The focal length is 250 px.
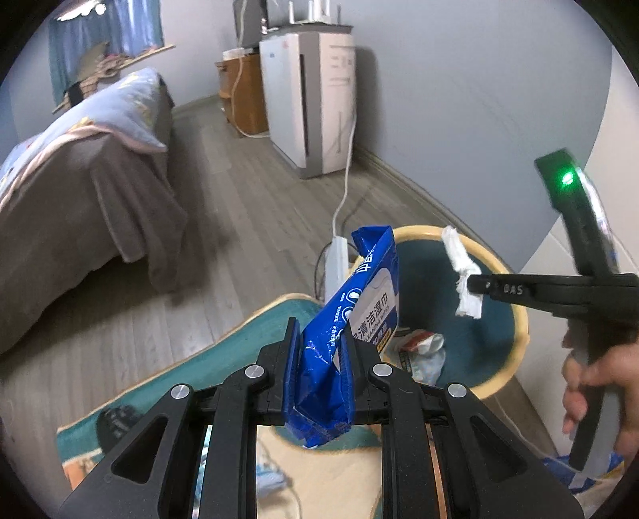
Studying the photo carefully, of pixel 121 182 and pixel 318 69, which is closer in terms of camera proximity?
pixel 121 182

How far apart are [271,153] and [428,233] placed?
3.208 feet

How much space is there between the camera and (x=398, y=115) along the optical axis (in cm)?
68.1

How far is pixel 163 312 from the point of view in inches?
21.89

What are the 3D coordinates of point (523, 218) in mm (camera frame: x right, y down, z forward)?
(499, -112, 442)

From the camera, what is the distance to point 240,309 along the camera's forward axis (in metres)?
0.569

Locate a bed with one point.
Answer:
(80, 171)

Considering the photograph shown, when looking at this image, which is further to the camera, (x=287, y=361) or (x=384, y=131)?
(x=384, y=131)

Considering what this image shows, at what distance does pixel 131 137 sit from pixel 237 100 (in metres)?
0.905

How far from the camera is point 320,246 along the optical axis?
692 mm

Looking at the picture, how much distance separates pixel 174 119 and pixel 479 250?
109.33 inches

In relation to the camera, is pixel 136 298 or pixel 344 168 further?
pixel 344 168

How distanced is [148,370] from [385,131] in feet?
3.405

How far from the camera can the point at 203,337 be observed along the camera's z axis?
0.518 meters

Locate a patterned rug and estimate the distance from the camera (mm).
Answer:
(255, 323), 284 mm

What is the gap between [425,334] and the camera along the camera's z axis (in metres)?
0.448

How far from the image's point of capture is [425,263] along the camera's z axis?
0.383 m

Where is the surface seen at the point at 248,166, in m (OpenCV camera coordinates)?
(-0.324, -0.438, 1.015)

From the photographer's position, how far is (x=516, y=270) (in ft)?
1.678

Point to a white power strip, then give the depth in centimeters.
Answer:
[335, 263], 57.3 centimeters
